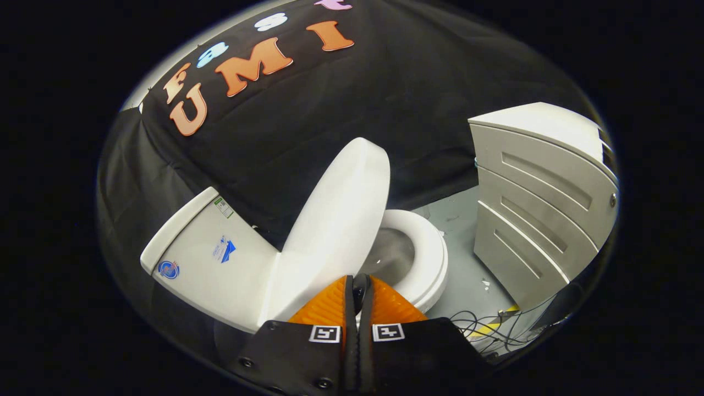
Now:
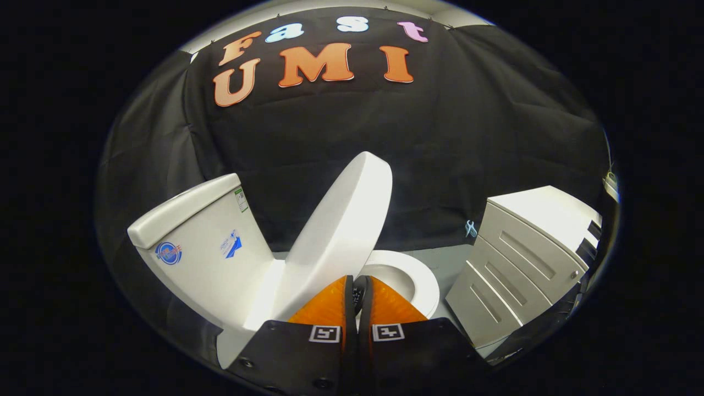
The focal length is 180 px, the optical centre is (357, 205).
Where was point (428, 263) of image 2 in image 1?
[445, 215]
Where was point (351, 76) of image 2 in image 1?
[290, 61]
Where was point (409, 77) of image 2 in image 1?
[348, 41]
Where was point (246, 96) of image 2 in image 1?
[205, 117]
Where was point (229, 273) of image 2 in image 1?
[229, 275]
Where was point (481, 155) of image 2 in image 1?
[461, 90]
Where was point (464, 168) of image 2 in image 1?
[448, 107]
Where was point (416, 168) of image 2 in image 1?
[396, 120]
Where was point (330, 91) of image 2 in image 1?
[277, 80]
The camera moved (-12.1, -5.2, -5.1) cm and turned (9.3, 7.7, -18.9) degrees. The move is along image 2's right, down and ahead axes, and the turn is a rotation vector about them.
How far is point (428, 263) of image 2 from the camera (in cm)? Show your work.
Same point in image 1: (445, 215)
Lens distortion: too large to triangulate
Depth by eye ≈ 89.9 cm
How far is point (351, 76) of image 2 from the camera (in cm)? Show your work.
Same point in image 1: (290, 61)
Lens distortion: too large to triangulate
Depth by eye ≈ 71.8 cm
